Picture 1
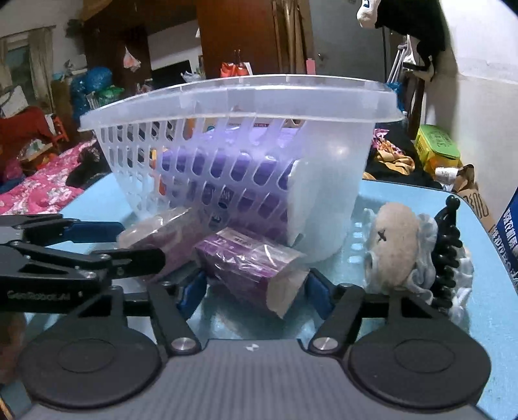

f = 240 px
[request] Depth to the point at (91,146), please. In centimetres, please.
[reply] 115.2
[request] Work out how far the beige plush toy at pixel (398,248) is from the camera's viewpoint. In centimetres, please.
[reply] 11.1
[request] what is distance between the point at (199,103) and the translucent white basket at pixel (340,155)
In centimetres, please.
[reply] 8.6
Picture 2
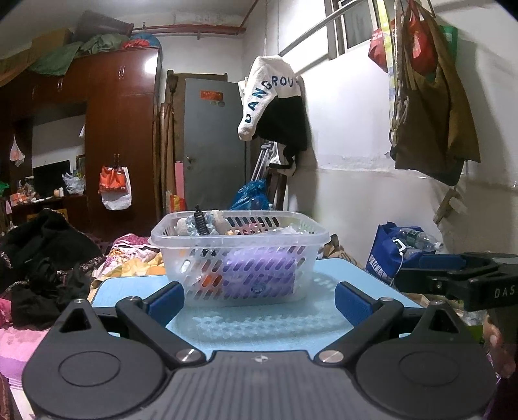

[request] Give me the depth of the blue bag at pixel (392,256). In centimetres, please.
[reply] 74.2
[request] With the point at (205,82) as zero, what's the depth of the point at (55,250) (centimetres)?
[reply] -151.5
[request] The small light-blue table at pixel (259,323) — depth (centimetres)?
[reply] 34.6
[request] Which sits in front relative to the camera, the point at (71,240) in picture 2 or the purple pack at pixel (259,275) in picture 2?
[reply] purple pack at pixel (259,275) in picture 2
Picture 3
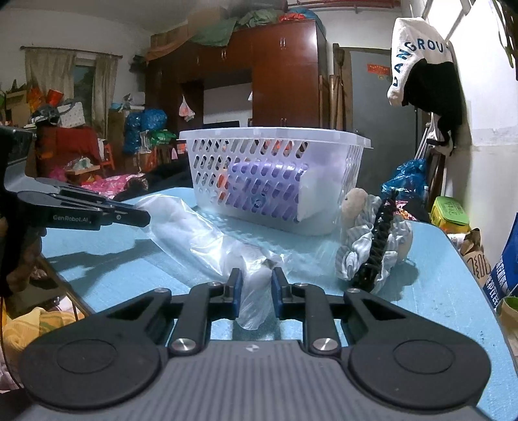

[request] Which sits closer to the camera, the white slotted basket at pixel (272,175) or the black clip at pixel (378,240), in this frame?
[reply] black clip
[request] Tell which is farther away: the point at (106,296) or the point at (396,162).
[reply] point at (396,162)
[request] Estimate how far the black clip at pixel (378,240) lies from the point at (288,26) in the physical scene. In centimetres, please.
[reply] 286.0
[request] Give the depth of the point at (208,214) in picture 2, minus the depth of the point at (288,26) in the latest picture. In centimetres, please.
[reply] -159.6
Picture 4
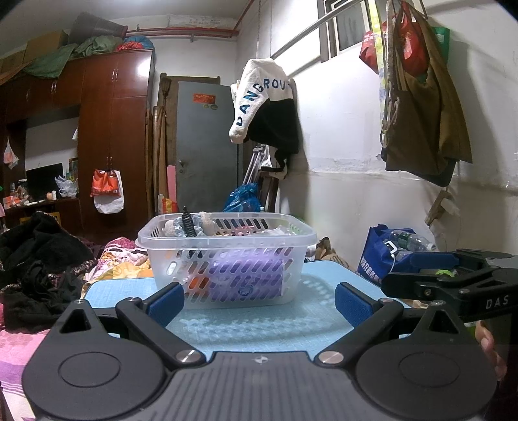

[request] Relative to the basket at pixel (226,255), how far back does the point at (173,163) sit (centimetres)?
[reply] 225.6
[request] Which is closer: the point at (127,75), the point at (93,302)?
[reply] point at (93,302)
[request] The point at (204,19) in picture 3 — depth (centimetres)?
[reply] 244.6
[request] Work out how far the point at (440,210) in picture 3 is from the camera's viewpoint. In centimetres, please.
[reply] 90.6
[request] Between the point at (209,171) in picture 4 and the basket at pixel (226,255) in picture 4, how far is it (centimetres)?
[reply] 255.4
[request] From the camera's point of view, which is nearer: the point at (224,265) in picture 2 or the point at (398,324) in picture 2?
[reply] point at (398,324) in picture 2
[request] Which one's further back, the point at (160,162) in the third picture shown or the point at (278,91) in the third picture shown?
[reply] point at (160,162) in the third picture shown
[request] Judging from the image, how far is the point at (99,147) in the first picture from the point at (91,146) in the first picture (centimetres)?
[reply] 9.6
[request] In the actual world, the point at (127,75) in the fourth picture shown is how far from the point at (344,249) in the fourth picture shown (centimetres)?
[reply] 255.3
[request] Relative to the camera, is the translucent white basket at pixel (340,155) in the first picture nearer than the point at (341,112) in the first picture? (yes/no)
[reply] No
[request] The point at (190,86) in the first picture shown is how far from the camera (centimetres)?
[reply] 30.5
